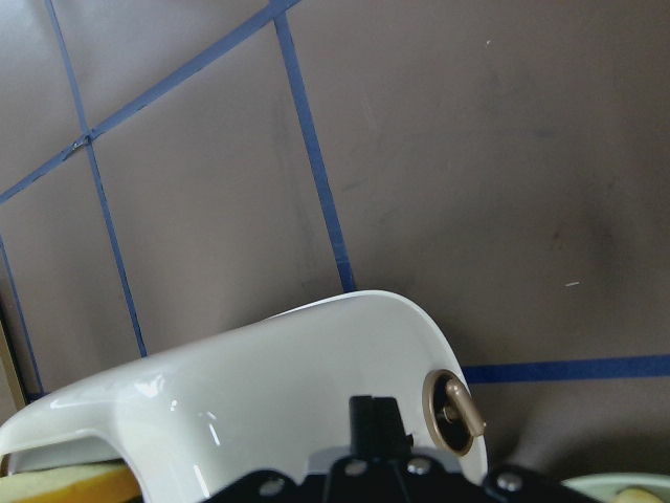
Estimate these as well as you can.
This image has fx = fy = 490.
ok so point (592, 176) and point (456, 304), which one is further away from the camera in this shot
point (456, 304)
ok so point (108, 169) and point (541, 147), which one is further away from the camera in this shot
point (108, 169)
ok so point (117, 334) and the brass knob at (452, 412), which one is further away from the camera in this shot
point (117, 334)
ok so point (221, 133) and point (414, 294), which one is further away from the camera in this shot
point (221, 133)
If you stretched a string from the brass knob at (452, 412) straight to point (592, 176), how long would it be in inches? Just the number.
4.8
